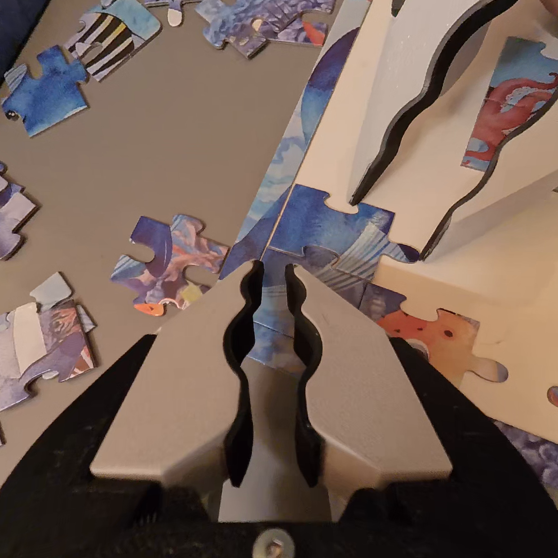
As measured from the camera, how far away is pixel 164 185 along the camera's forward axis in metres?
0.180

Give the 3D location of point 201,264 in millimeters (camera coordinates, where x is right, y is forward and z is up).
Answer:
(-35, 165, 5)

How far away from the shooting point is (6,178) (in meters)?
0.190

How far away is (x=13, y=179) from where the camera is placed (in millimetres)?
190

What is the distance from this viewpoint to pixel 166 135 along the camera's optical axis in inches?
7.38

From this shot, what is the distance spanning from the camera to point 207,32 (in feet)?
0.655

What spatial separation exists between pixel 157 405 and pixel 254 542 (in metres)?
0.036

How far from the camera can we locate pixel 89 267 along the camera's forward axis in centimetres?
17.2

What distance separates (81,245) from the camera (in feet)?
0.576

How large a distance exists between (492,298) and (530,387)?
0.037m

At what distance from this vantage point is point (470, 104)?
17.2 centimetres

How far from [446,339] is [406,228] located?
0.164 feet

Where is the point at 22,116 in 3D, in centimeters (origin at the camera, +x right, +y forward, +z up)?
(-13.5, 19.8, 8.4)

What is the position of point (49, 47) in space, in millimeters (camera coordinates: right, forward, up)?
(-127, 211, 126)

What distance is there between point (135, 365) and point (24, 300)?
121mm

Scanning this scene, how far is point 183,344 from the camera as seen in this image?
0.092 meters
